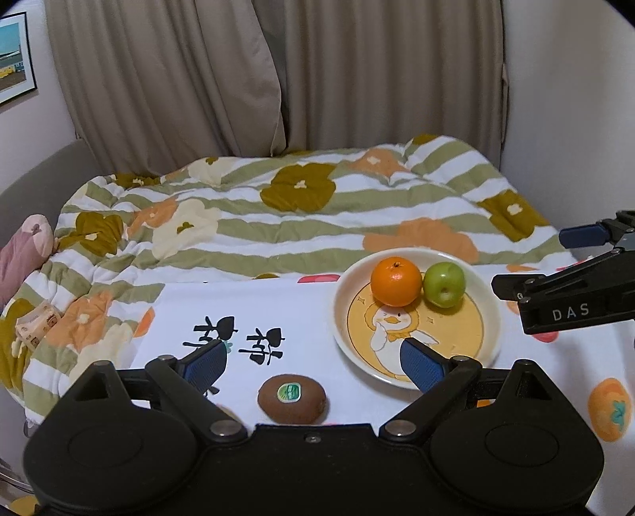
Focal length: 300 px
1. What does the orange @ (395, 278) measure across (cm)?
6.1 cm wide.
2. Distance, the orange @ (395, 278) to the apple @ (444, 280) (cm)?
5.7 cm or so.
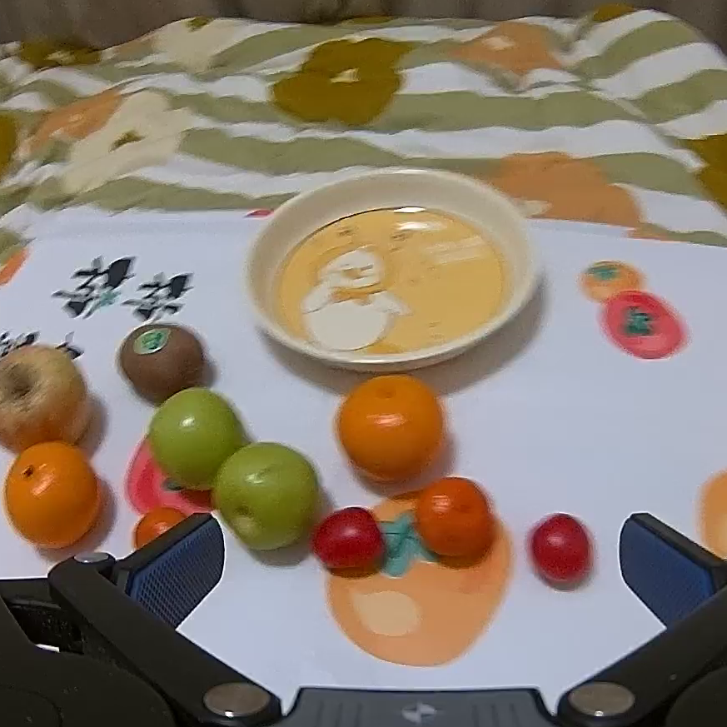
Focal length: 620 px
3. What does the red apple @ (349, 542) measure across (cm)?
3.5 cm wide.
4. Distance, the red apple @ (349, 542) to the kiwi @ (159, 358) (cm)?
16.9 cm or so.
